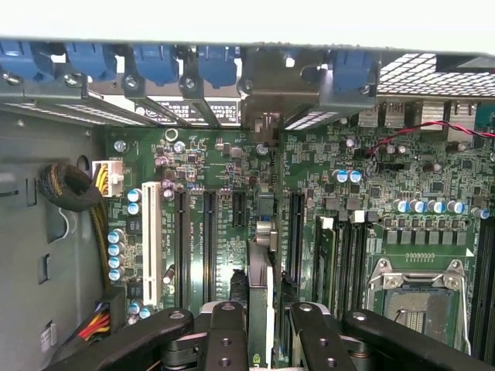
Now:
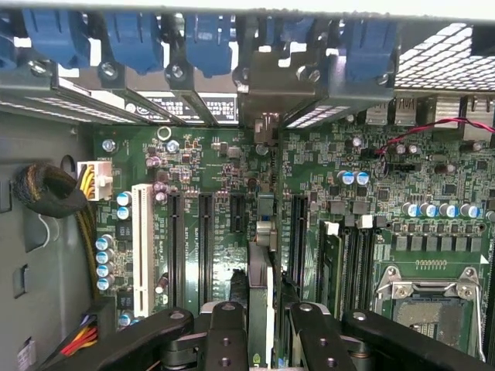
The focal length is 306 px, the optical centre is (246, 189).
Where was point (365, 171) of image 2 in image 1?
[358, 170]
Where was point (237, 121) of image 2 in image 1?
[239, 124]
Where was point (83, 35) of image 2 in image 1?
[110, 52]
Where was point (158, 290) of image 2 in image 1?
[165, 280]
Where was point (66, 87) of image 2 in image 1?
[91, 95]
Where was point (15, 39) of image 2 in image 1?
[53, 56]
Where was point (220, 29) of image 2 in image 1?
[227, 49]
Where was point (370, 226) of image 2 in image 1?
[362, 220]
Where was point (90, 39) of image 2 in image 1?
[116, 56]
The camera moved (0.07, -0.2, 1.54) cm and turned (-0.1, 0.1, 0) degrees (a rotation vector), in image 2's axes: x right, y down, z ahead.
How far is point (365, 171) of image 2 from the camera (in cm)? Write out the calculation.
In image 1: (358, 170)
Lens distortion: small
With the camera's turn undone = (358, 170) rotated by (0.1, -0.1, 0) degrees = (357, 169)
Shift in x = 357 - 365 = -8 px, too small to triangulate
Depth ≈ 20.3 cm
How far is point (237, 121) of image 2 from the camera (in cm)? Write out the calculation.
In image 1: (239, 124)
Lens distortion: small
With the camera's turn undone = (239, 124) rotated by (0.1, -0.1, 0) degrees = (238, 123)
Shift in y = 123 - 121 = 2 px, too small to triangulate
Depth ≈ 18.0 cm
